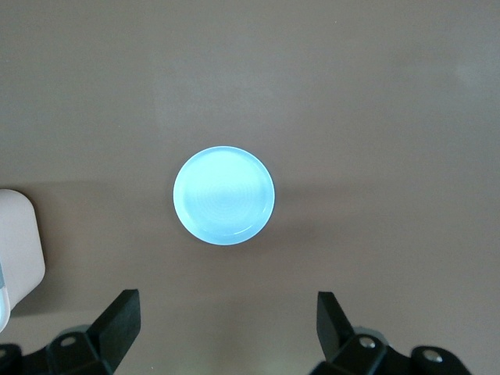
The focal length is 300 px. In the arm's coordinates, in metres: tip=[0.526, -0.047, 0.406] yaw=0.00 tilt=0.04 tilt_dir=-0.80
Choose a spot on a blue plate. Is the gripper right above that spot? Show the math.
Blue plate: pixel (223, 187)
Where the gripper would land: (238, 189)
Error right in the image: about -0.029 m
Error up in the image: about 0.005 m
Image right, in the arm's axes = (cos(yaw), sin(yaw)) = (cos(0.00), sin(0.00)) = (1.000, 0.000)
Image up, in the arm's axes = (-sin(yaw), cos(yaw)) = (0.000, 1.000)
Move = error right * image right + error up * image up = -0.029 * (1.000, 0.000) + 0.005 * (0.000, 1.000) = (-0.029, 0.005) m
Goal = tip + move = (0.526, -0.047) + (-0.029, 0.005) = (0.497, -0.042) m
Distance to move = sqrt((-0.029)^2 + 0.005^2) = 0.029 m
Lined up (within 0.02 m)? 0.029 >= 0.02, so no
